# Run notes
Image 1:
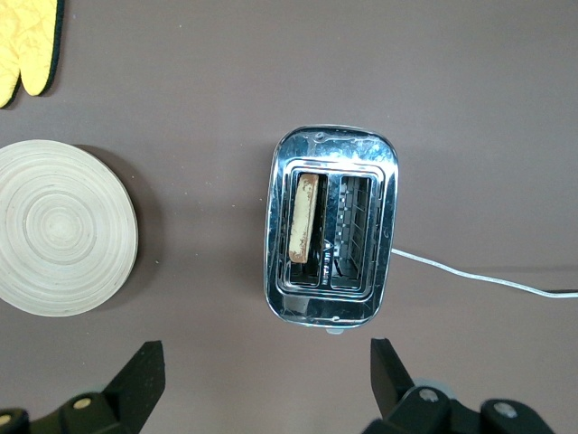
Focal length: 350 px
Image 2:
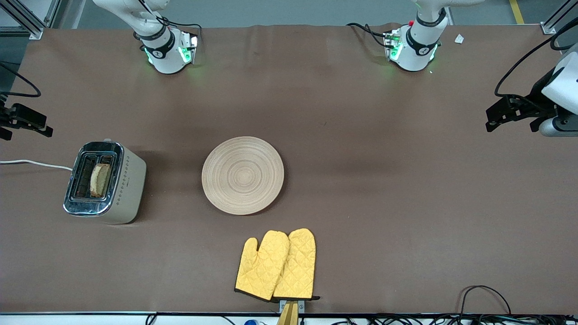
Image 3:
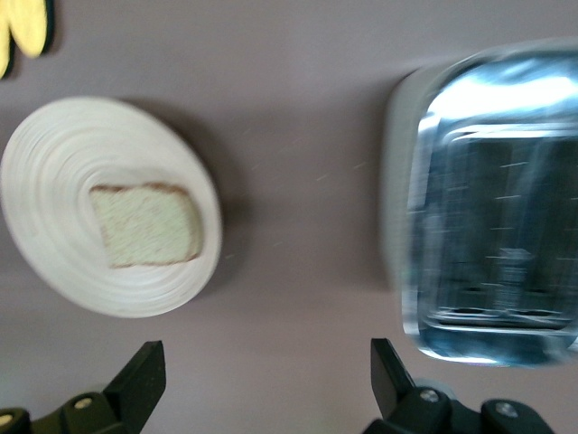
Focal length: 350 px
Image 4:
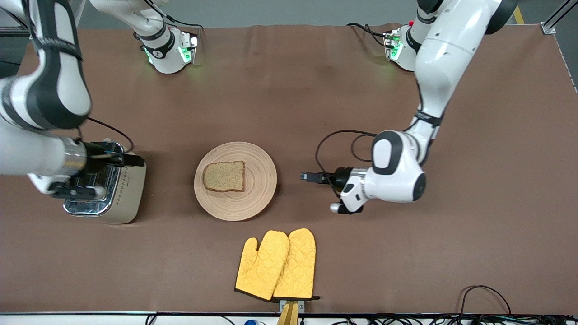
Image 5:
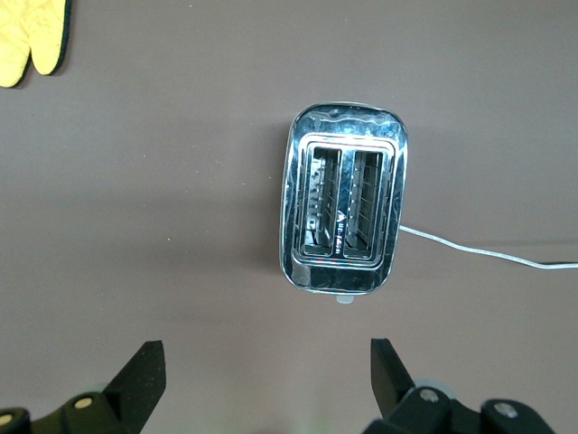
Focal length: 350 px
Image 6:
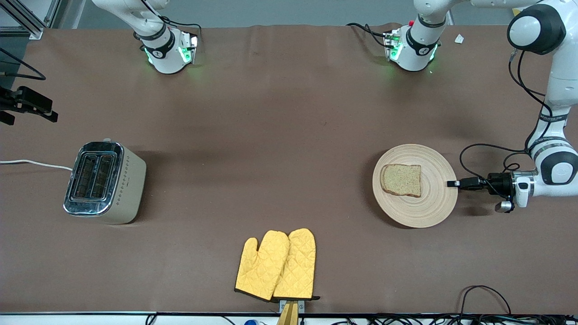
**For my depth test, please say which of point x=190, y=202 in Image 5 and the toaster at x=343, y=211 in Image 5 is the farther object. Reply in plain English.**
Point x=190, y=202 in Image 5, by depth.

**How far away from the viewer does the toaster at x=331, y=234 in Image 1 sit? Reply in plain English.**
Close to 0.424 m.

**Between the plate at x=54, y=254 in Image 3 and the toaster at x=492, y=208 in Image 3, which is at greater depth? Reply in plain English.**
The plate is more distant.

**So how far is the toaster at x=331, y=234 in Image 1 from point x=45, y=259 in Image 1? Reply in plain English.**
Approximately 0.525 m.

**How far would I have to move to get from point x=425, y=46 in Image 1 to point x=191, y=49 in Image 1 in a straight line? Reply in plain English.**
Close to 0.380 m.

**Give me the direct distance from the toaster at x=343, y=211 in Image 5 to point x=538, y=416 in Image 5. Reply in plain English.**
approx 0.362 m

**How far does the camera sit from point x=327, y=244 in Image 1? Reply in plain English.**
Estimated at 0.426 m.

